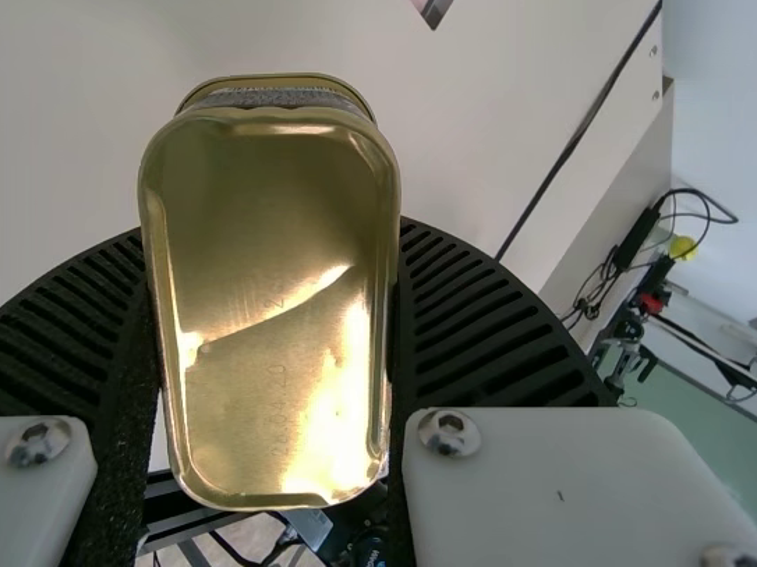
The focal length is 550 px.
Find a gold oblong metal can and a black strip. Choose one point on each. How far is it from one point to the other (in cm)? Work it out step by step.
Gold oblong metal can: at (271, 176), depth: about 9.9 cm
Black strip: at (655, 13), depth: about 62.4 cm
Offset in the image plane: about 46.3 cm
Depth offset = 62.4 - 9.9 = 52.5 cm
Distance = sqrt(offset in the image plane^2 + depth offset^2) = sqrt(46.3^2 + 52.5^2) = 70.0 cm
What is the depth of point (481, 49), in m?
0.400
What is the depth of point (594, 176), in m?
0.793
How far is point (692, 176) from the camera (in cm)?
115.6
